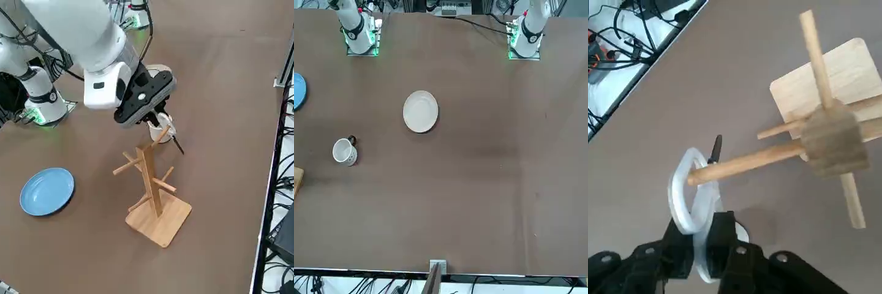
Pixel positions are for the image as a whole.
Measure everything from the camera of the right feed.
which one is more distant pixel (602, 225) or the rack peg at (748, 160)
The more distant is pixel (602, 225).
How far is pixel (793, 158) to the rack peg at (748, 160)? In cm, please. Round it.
Straight line: 33 cm.
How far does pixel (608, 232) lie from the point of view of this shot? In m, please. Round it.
Roughly 0.72 m from the viewpoint.
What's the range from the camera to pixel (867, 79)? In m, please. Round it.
Roughly 0.38 m from the viewpoint.
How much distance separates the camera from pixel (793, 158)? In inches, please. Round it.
About 18 in.
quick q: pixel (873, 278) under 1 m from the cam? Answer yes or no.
Yes
